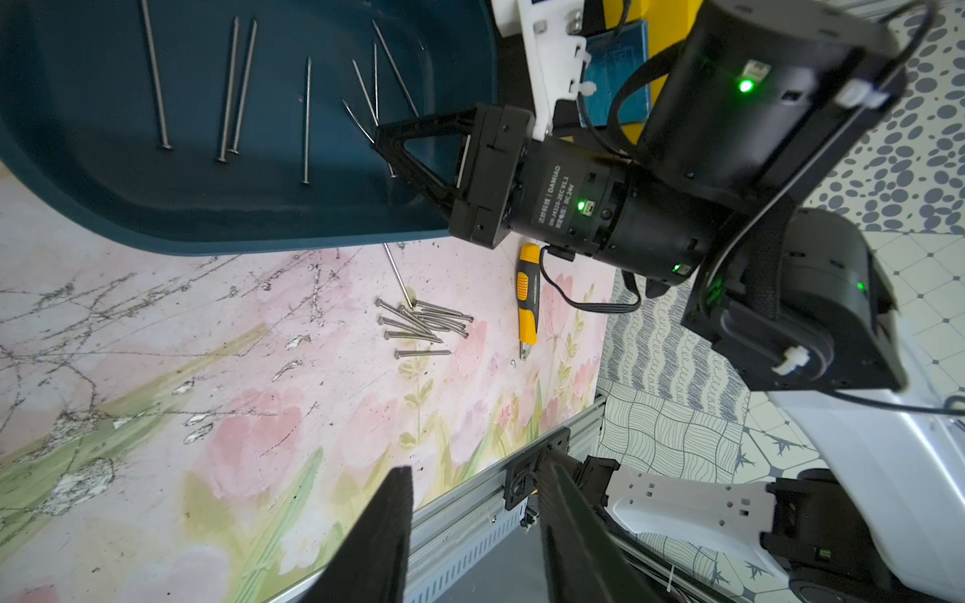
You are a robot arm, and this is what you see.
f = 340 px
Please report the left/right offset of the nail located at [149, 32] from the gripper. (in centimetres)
15.7 cm to the left.
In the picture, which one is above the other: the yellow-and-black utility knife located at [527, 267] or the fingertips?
In the picture, the yellow-and-black utility knife located at [527, 267] is above the fingertips.
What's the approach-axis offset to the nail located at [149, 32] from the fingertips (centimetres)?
Approximately 13.5 cm.
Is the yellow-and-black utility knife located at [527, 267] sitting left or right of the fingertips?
Hmm, right.
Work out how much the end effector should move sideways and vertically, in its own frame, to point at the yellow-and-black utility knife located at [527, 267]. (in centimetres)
Go 6.6 cm to the right and 7.6 cm down.
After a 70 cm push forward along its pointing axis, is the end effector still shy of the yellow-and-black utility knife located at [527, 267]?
no
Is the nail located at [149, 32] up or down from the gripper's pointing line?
To aim directly at the nail located at [149, 32], the end effector must shift, in its own frame, up.
